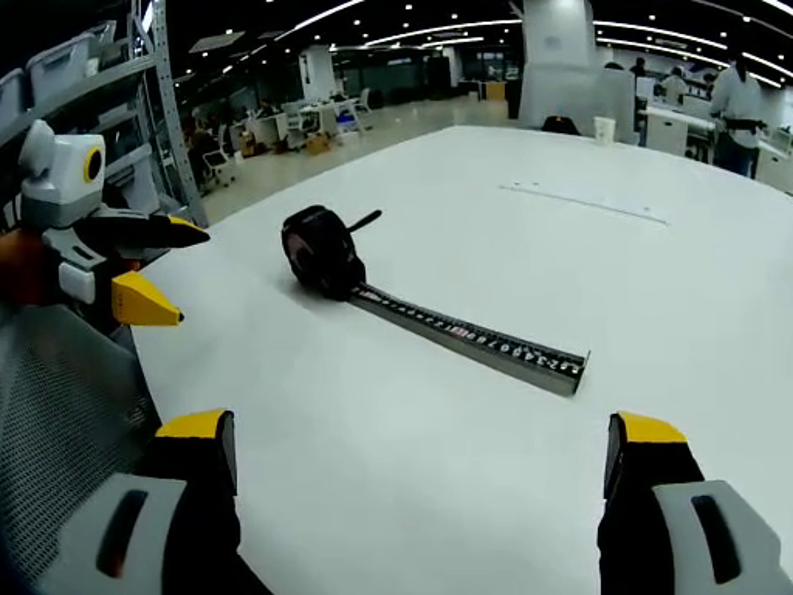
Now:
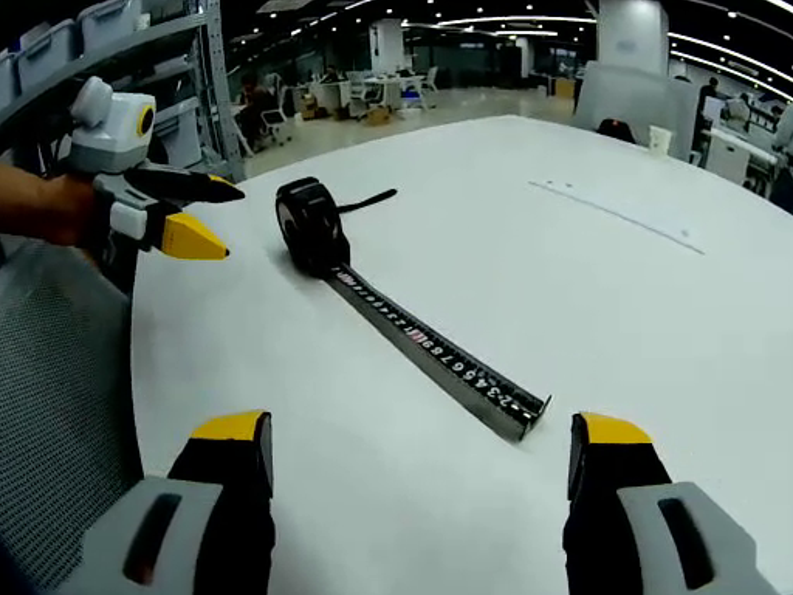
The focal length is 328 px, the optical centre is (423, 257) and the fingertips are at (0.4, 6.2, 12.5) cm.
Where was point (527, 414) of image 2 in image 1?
[574, 370]
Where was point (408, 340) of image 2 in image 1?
[450, 337]
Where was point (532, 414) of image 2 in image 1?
[578, 368]
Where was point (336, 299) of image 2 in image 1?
[366, 316]
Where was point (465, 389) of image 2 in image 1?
[515, 365]
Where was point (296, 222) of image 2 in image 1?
[312, 248]
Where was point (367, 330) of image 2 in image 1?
[408, 338]
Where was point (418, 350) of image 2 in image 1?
[463, 344]
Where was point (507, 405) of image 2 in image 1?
[556, 367]
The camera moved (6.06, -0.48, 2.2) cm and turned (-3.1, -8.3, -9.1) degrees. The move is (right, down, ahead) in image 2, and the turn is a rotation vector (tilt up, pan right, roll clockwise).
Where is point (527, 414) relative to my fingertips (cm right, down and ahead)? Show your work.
Match in image 1: (574, 370)
Lens distortion: too large to triangulate
Depth by eye ≈ 16.7 cm
Right of the camera ≈ 6.0 cm
Down from the camera ≈ 9.1 cm
Offset = (right, down, depth) - fingertips = (6.0, 9.1, 16.7) - (0.4, 6.2, 12.5) = (5.6, 2.9, 4.2) cm
Between the fingers? no
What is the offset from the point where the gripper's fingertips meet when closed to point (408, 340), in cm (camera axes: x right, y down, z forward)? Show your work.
Match in image 1: (450, 337)
Lens distortion: small
With the camera's turn undone = (450, 337) rotated by (3.1, 8.3, 9.1) degrees = (486, 327)
Parallax in x = 486 - 408 = 78 px
Pixels from centre = 486 - 423 = 63 px
Depth = (focal length · move right - pixels from centre · move ahead) / parallax = (328 · 6.06 - 63 · 2.2) / 78 = (1987.68 - 138.6) / 78 = 1849.08 / 78 = 23.7 cm
Right of the camera = (x - centre x) · depth / focal length = (408 - 423) · 23.7 / 328 = -1.1 cm
Down from the camera = (y - centre y) · depth / focal length = (340 - 257) · 23.7 / 328 = 6.0 cm
Offset = (right, down, depth) - fingertips = (-1.1, 6.0, 23.7) - (0.4, 6.2, 12.5) = (-1.5, -0.2, 11.2) cm
Between the fingers? no
